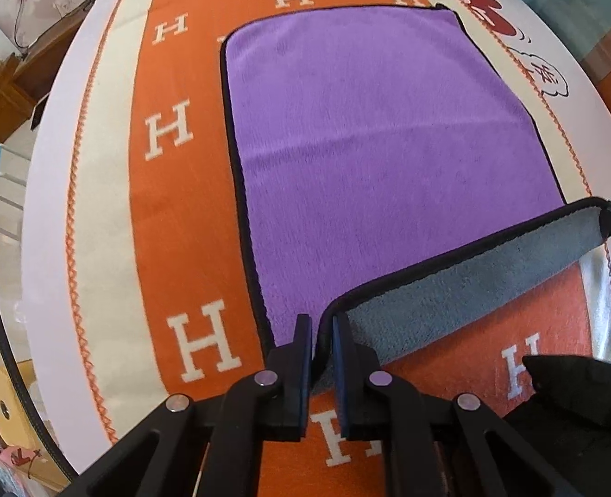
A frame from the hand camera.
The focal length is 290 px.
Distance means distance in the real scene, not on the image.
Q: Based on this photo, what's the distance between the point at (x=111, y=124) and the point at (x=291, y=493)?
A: The distance is about 350 mm.
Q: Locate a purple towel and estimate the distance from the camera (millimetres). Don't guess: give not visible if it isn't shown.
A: (x=365, y=132), 196 mm
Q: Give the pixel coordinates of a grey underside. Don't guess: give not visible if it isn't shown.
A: (x=467, y=290)
